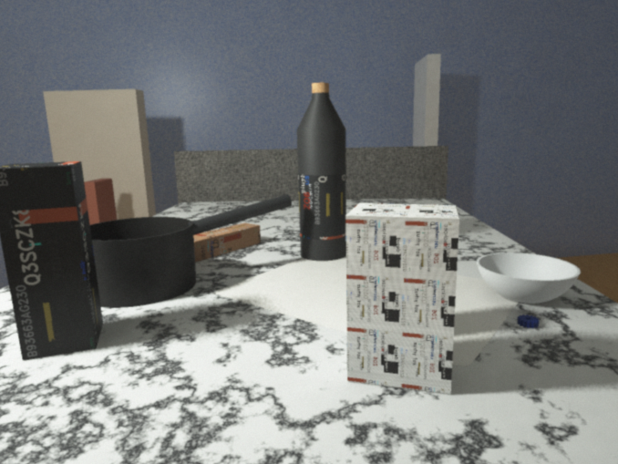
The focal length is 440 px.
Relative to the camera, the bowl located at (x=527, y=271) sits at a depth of 64.9 cm.
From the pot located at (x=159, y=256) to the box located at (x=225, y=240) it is 25.6 cm.
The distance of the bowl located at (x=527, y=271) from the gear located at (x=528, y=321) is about 15.8 cm.
